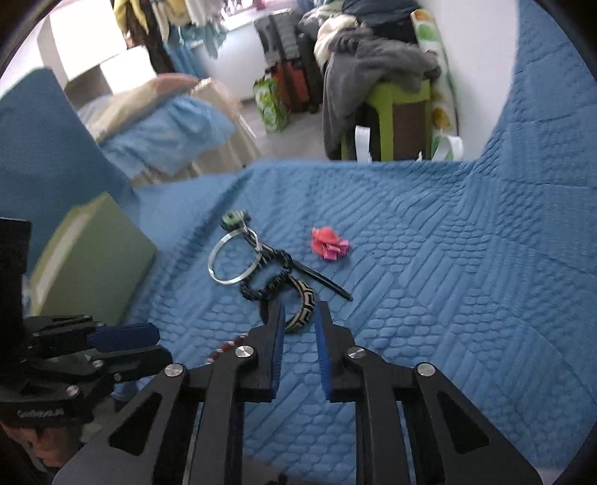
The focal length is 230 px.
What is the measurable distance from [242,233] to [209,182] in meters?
0.155

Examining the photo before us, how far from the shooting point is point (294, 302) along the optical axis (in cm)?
19.2

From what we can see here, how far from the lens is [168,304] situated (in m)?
0.212

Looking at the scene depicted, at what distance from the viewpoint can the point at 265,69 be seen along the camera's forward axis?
1243 millimetres

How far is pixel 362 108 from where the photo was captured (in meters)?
0.557

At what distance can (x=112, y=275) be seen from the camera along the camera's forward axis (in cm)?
20.6

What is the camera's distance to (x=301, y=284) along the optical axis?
0.189 m

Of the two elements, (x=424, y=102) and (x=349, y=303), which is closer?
(x=349, y=303)

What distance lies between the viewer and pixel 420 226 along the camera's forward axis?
0.212m

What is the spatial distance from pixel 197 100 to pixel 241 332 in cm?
73.8

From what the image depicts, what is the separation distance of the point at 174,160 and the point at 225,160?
11.74 inches

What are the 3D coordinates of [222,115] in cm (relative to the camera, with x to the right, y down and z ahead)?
(-25.5, -46.3, 67.1)

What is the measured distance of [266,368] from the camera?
0.072 metres

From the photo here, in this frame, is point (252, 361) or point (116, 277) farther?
point (116, 277)

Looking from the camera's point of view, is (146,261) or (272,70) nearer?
(146,261)

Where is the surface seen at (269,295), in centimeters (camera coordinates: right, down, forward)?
(-2.3, 4.0, 19.2)

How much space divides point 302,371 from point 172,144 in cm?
67.7
